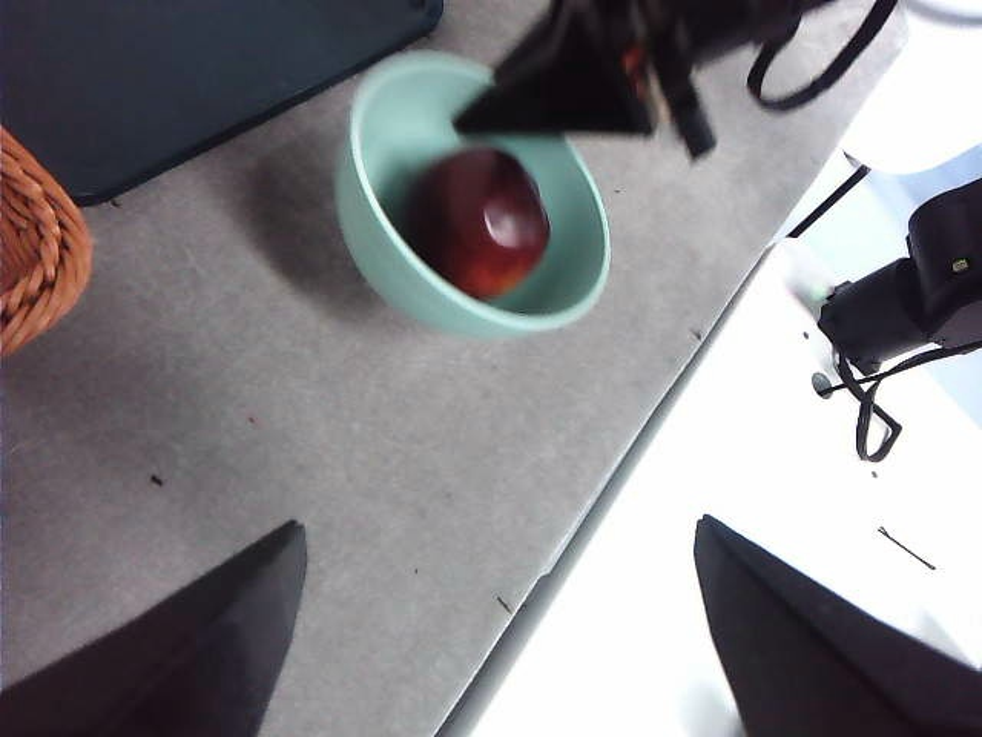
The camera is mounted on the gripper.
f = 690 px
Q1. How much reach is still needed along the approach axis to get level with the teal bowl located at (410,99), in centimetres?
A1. The teal bowl located at (410,99): 21.5 centimetres.

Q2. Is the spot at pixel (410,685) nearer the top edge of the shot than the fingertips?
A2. No.

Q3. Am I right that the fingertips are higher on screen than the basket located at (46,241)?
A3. No.

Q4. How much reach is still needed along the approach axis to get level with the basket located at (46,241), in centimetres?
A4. The basket located at (46,241): 12.1 centimetres.

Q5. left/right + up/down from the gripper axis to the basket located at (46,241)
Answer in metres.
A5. In the gripper frame, pointing the fingers straight at the basket located at (46,241) calls for a shift of 0.148 metres to the left and 0.030 metres up.

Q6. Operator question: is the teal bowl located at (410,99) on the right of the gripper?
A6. no

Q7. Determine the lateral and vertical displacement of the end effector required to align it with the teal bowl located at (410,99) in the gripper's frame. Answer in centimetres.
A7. Move the gripper 4.0 centimetres to the left and 7.5 centimetres up.

